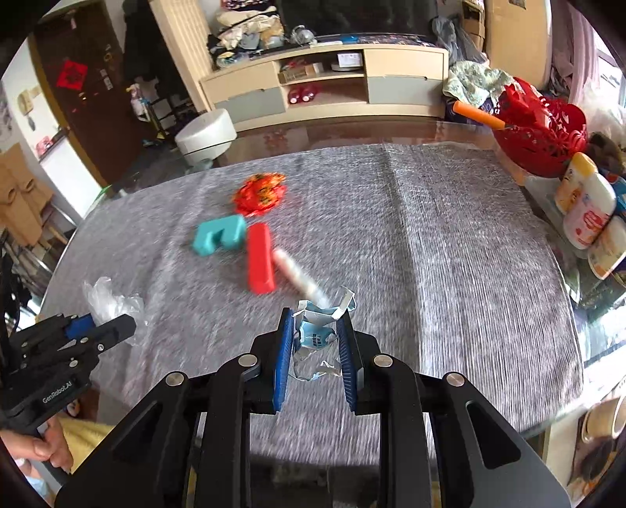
> Give me the range from the camera to the surface at (472, 87). (Unit: m)
Close to 0.873 meters.
> What is the distance between the orange stick seen at (475, 114) and the surface at (235, 133), measured point to point (m)?
Estimated: 1.348 meters.
> For this image, determine the depth of the orange stick seen at (475, 114). (Unit: m)
I'd estimate 0.261 meters.
